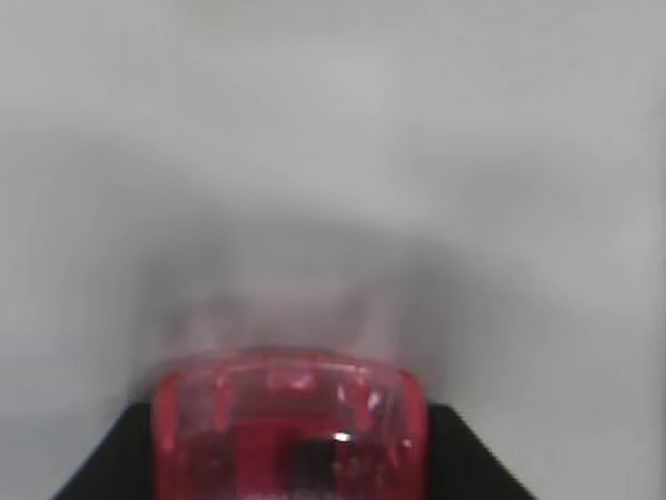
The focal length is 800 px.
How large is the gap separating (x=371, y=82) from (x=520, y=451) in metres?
0.063

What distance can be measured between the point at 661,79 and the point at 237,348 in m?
0.068

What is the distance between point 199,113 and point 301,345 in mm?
37

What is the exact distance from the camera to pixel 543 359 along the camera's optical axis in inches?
4.80

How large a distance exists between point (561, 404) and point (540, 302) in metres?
0.018

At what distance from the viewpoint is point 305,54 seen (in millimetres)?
102

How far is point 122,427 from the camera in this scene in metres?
0.106

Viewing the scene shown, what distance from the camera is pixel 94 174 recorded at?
0.105 meters

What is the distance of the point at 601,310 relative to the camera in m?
0.120

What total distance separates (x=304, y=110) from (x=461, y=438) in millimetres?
47

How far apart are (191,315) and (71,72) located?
0.120 ft

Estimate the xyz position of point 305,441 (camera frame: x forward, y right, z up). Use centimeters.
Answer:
(10.2, -0.3, -2.4)

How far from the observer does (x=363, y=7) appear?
0.101 meters

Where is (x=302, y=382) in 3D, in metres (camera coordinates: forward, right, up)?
(0.105, -0.004, -0.017)

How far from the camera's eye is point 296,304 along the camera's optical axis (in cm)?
11.5

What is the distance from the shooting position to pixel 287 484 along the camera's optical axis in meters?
0.102

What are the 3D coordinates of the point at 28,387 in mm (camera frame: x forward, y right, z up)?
(116, -44, -20)

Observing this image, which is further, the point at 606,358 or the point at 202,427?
the point at 606,358

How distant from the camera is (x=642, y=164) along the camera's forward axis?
0.112 meters
